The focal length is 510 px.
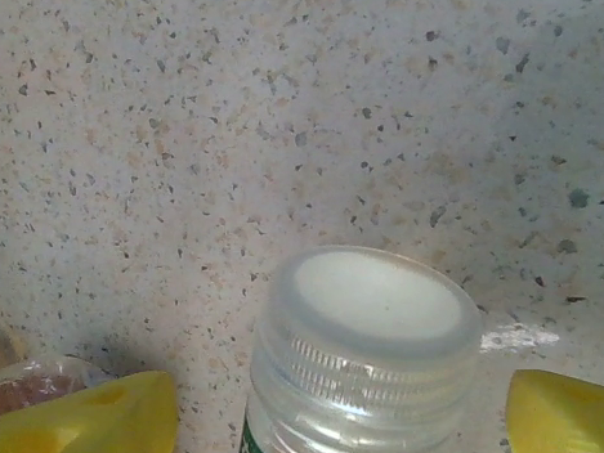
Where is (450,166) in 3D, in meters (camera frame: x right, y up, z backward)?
(0.032, 0.013, -0.105)

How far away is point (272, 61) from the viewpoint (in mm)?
118

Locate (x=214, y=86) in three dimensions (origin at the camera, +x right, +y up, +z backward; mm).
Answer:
(-22, 35, -127)

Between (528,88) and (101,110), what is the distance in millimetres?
115

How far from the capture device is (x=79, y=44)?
14.4 centimetres

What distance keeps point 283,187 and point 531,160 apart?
0.058 meters

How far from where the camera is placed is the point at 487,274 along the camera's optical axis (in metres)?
0.108

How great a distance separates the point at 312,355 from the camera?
0.083m

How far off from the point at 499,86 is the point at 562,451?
6.5 cm

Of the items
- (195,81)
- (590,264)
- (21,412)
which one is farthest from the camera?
(195,81)

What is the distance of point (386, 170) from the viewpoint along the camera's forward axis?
112 millimetres

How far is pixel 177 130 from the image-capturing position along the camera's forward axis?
0.137m

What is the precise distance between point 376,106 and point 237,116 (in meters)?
0.037

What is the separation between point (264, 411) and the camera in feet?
0.301

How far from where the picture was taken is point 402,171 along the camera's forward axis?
0.111m

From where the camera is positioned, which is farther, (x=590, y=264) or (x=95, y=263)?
(x=95, y=263)

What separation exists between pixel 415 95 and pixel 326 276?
0.044m

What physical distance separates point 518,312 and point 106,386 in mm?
82

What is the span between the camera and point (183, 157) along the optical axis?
0.454ft

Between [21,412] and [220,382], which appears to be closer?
[21,412]

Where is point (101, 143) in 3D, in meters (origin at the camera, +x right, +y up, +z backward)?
(-0.059, 0.025, -0.151)

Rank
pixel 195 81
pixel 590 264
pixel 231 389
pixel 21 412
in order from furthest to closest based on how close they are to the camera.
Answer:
pixel 231 389 > pixel 195 81 > pixel 590 264 > pixel 21 412

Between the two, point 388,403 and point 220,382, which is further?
point 220,382
